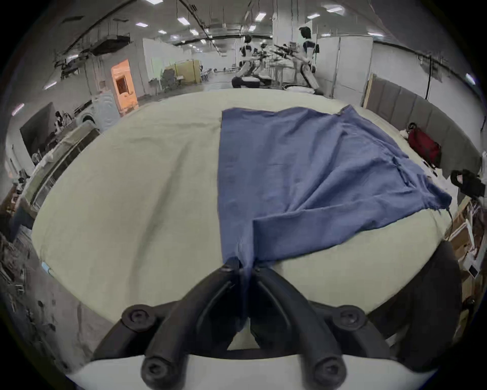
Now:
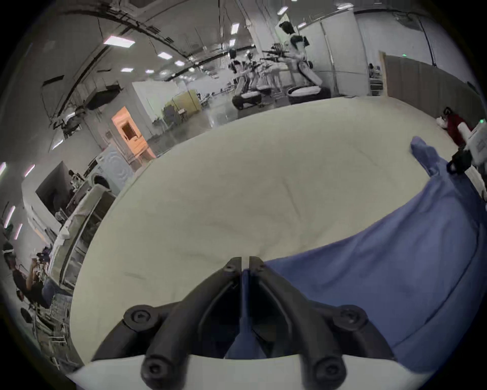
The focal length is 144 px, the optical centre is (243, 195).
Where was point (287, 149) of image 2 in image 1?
[262, 101]
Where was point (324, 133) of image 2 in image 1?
[291, 101]
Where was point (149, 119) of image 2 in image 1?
[147, 77]
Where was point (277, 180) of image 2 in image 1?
[250, 107]
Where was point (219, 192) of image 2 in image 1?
[211, 109]
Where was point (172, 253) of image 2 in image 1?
[173, 126]
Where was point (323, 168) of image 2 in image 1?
[280, 109]
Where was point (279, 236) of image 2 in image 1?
[244, 119]
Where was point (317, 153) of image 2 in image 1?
[280, 105]
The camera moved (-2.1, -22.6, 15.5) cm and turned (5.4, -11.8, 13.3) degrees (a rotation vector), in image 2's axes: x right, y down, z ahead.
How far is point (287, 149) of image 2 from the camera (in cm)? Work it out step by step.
In image 1: (262, 101)
Lens distortion: too large to triangulate
Estimated depth ~ 35.7 cm
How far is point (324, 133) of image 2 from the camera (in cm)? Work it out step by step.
In image 1: (291, 101)
Lens distortion: too large to triangulate
Estimated depth ~ 36.5 cm
